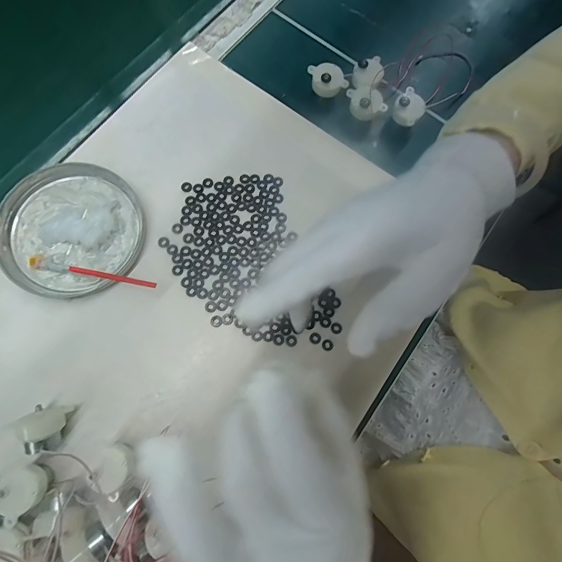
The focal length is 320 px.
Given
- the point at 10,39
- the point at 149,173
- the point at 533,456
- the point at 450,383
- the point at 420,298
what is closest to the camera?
the point at 420,298

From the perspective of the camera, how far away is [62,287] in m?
0.300

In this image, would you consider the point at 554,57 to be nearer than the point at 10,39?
Yes

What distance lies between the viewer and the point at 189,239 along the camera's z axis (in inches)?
12.39

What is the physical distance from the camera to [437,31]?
1.238 ft

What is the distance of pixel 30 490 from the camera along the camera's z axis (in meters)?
0.240

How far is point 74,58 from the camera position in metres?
0.774

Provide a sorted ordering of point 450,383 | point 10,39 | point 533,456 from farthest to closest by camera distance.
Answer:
point 10,39 → point 450,383 → point 533,456

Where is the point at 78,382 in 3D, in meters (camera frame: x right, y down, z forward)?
(-0.178, 0.090, 0.281)

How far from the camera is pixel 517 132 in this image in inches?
7.60

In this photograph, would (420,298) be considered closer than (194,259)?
Yes

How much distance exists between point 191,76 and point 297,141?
137 millimetres

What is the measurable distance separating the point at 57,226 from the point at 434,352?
40.2cm

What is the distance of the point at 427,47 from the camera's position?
367 millimetres

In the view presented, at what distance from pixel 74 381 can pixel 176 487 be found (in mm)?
206

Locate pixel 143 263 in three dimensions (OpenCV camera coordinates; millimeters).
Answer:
(-132, -16, 306)

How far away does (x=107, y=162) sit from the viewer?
31.7 cm

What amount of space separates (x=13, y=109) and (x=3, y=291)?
0.762 meters

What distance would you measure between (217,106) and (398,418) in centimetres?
38.3

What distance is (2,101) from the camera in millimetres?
768

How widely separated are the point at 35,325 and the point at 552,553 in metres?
0.410

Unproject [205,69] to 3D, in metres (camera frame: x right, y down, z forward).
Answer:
(-0.084, -0.234, 0.356)

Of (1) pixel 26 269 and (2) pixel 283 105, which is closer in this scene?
(1) pixel 26 269
